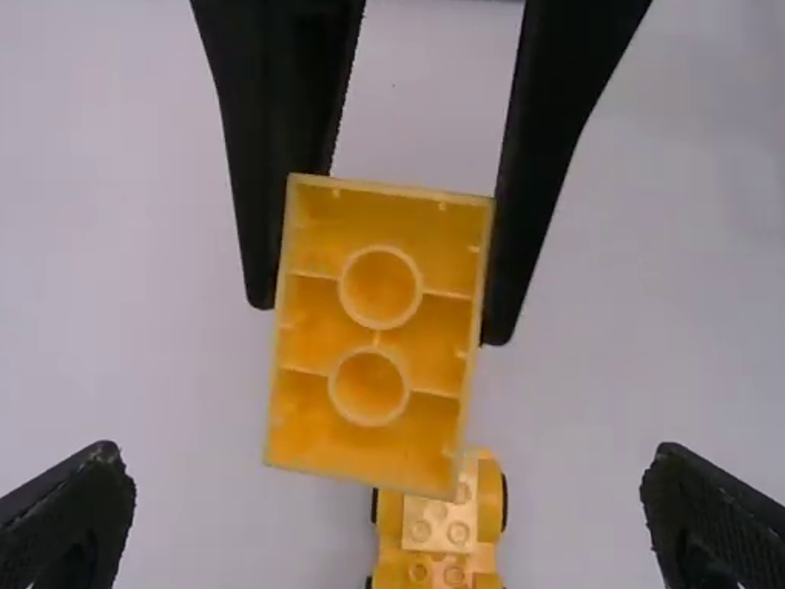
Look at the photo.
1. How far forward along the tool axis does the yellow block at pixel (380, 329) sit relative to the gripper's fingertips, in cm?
0.9 cm
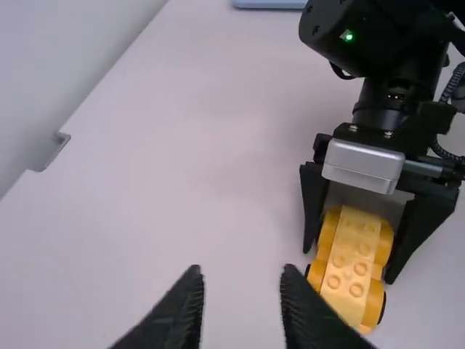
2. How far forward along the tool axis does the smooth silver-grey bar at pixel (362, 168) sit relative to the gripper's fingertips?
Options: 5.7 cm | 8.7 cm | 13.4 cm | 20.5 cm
8.7 cm
